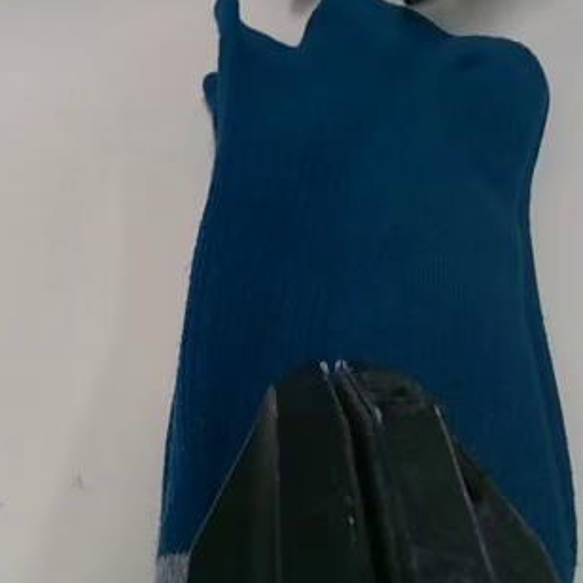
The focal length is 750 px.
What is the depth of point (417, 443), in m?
0.071
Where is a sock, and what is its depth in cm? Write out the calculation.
Position in the image: (366, 237)
Opposite edges: (185, 333), (538, 309)
Span in pixels = sqrt((538 - 185)^2 + (333 - 309)^2) = 354 px
Physical span ≈ 7.2 cm
Distance from the camera = focal length * physical span / span in pixels = 750 * 7.2 / 354 = 15.3 cm
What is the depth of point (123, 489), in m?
0.144
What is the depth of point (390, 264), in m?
0.151
